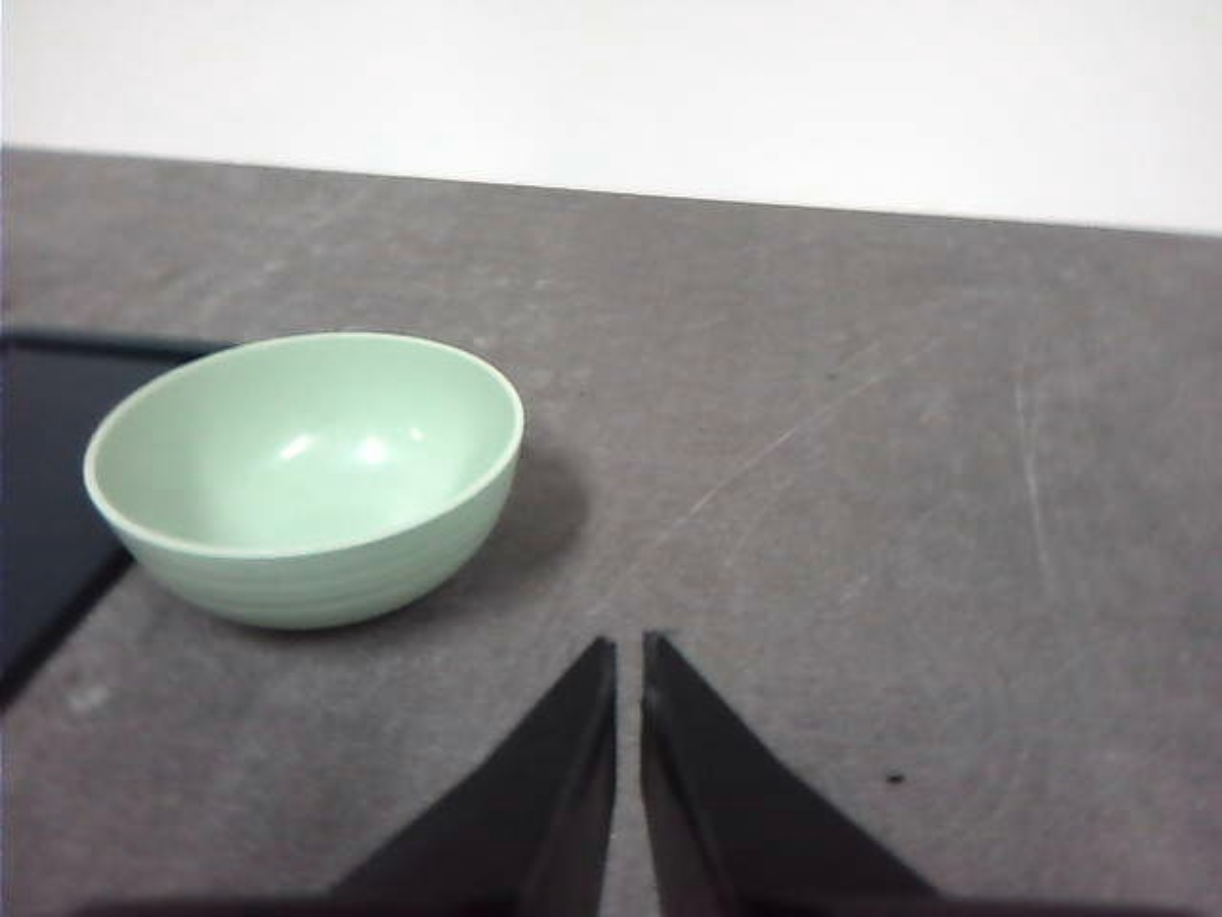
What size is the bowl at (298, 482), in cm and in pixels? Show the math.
Real size: about 12.5 cm
Edges: (84, 480), (510, 480)
Apparent size = 510 - 84 = 426 px
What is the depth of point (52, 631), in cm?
27.7
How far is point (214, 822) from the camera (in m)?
0.229
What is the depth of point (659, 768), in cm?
9.8
